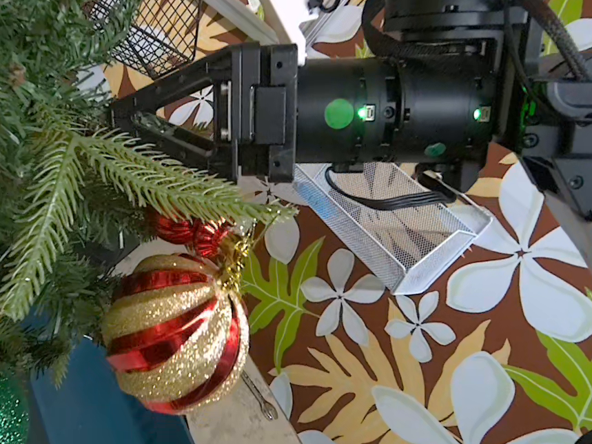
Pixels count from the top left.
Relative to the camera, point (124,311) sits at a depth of 22.4 centimeters.
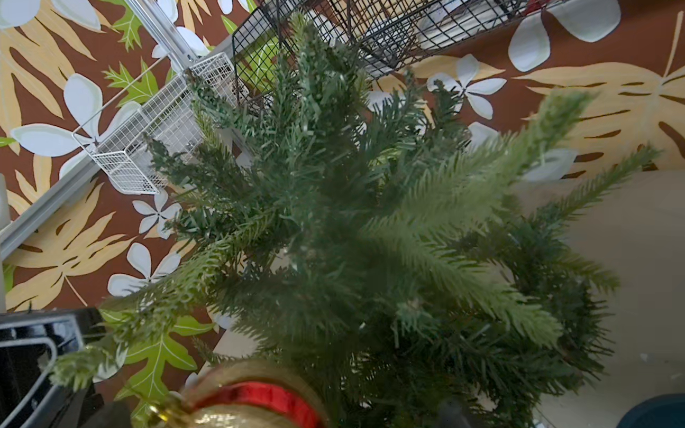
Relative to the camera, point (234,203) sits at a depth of 20.0 centimeters.
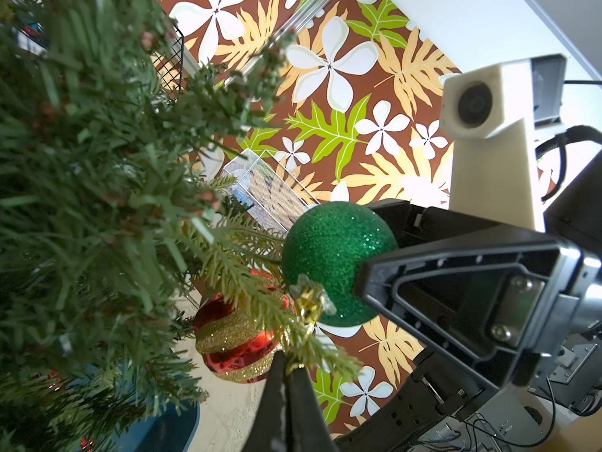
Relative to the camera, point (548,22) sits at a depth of 71.9 centimeters.
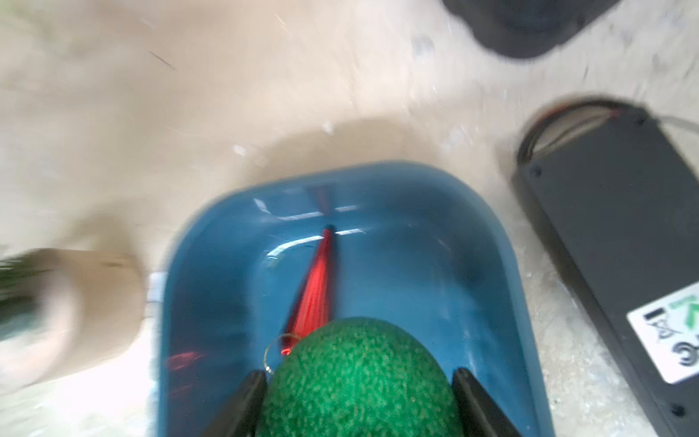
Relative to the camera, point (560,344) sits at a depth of 16.2 centimeters.
